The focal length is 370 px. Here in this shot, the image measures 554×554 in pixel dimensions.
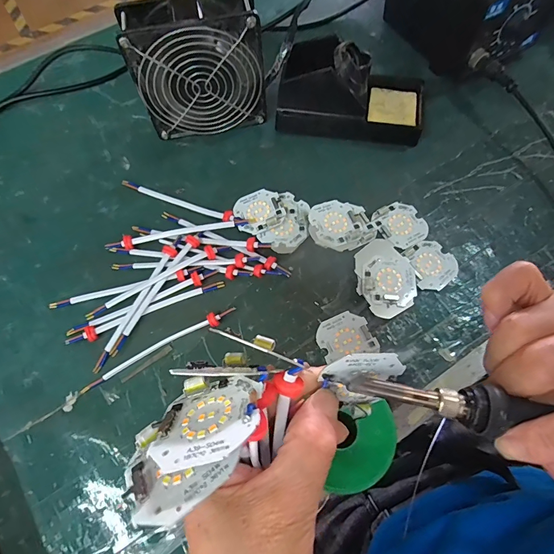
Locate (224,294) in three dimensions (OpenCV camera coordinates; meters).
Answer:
(-0.048, 0.016, 0.335)

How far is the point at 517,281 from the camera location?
0.617ft

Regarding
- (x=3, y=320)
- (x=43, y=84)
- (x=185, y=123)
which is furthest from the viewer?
(x=43, y=84)

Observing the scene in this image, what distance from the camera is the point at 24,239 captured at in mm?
362

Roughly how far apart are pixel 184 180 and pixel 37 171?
0.530 ft

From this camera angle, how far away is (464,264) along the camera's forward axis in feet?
1.12

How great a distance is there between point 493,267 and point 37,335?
1.367 ft

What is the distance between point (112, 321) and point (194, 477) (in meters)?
0.22

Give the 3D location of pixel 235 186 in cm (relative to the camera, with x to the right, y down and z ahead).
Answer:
(-4.3, -9.3, 37.7)

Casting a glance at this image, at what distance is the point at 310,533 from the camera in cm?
14.6

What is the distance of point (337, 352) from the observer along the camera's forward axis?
1.027 ft

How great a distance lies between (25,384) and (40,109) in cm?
31.3

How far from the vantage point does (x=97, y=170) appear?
39.1 cm

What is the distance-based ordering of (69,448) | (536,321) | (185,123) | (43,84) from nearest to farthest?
1. (536,321)
2. (69,448)
3. (185,123)
4. (43,84)

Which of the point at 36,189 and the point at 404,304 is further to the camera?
the point at 36,189

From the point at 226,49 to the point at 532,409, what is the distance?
1.115 feet

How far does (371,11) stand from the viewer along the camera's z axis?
472mm

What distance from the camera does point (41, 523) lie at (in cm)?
27.3

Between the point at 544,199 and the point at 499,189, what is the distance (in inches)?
1.68

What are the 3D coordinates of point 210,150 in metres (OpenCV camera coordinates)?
(-0.072, -0.138, 0.399)

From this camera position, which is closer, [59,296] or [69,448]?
[69,448]

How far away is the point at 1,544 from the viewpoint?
0.882ft

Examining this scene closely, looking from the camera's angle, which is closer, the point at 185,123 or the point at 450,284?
the point at 450,284
